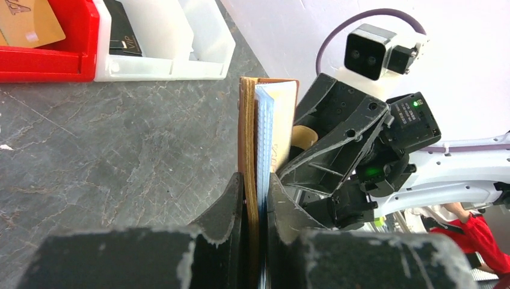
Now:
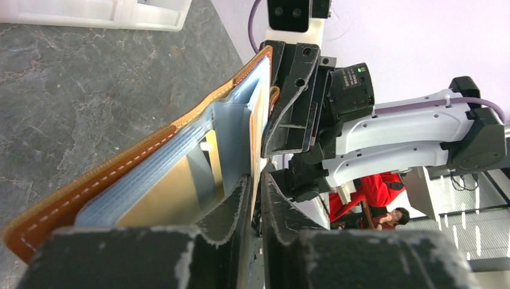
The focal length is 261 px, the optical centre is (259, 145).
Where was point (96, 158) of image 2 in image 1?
[154, 176]
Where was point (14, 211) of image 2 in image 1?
[97, 207]
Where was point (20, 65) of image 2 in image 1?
[109, 109]
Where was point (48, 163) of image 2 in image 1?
[121, 176]
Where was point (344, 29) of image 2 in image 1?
hidden
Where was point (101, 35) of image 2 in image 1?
[163, 86]
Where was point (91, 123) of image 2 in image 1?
[152, 149]
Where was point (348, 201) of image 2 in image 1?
hidden
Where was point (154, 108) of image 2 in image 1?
[202, 140]
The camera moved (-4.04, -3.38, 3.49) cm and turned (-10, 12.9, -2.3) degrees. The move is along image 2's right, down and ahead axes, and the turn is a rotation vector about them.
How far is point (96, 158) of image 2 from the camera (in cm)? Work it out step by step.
Match in image 1: (154, 176)
Lens distortion: small
Corrected for the turn = (154, 176) rotated by (10, -12.9, 2.3) degrees = (78, 125)
Shift in y = 125 - 158 = -33 px
Pixels from centre = 125 - 145 = -20 px
Depth = (focal length * move down - pixels from centre * move ahead) / shift = (261 * (-3.38) - (-20) * 3.49) / (-33) = (-882.18 - (-69.8)) / (-33) = -812.38 / (-33) = 24.6 cm
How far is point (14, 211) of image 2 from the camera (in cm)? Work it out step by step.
Match in image 1: (97, 207)
Lens distortion: small
Corrected for the turn = (97, 207) rotated by (10, -12.9, 2.3) degrees = (5, 159)
Shift in y = 159 - 211 = -52 px
Pixels from centre = 159 - 145 = 14 px
Depth = (focal length * move down - pixels from centre * move ahead) / shift = (261 * (-3.38) - 14 * 3.49) / (-52) = (-882.18 - 48.86) / (-52) = -931.04 / (-52) = 17.9 cm
